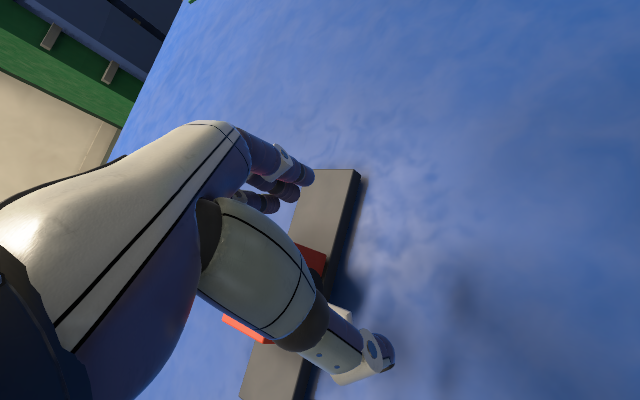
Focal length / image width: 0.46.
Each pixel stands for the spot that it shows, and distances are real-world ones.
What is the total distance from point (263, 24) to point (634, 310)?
699 mm

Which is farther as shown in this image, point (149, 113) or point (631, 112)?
point (149, 113)

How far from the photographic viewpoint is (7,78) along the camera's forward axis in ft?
11.28

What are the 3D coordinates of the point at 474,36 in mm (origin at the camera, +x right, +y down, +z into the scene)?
(163, -172, 321)

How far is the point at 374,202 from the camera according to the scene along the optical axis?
32.2 cm

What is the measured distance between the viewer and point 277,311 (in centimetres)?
8.9

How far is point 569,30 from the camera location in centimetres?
26.6

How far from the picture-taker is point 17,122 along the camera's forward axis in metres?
3.52

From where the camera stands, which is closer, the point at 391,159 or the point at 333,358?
the point at 333,358

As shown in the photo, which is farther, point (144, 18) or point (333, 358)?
point (144, 18)

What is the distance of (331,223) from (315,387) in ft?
0.52

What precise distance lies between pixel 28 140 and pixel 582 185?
501.5 centimetres

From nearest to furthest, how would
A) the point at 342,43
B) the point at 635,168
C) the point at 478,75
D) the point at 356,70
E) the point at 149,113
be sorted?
the point at 635,168, the point at 478,75, the point at 356,70, the point at 342,43, the point at 149,113

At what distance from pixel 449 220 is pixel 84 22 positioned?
81.80 inches

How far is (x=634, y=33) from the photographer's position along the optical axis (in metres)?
0.24

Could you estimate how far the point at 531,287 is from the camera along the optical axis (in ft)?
0.72

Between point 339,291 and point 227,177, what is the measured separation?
23.7 cm

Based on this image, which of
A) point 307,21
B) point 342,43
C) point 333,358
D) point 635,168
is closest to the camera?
point 333,358

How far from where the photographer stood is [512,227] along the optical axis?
23.9 centimetres

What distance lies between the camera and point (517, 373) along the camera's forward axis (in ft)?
0.68

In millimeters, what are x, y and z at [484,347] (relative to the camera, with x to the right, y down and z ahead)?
(120, 108, 223)

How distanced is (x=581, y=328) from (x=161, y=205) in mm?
254

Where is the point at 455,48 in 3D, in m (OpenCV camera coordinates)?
(0.147, -0.164, 0.330)
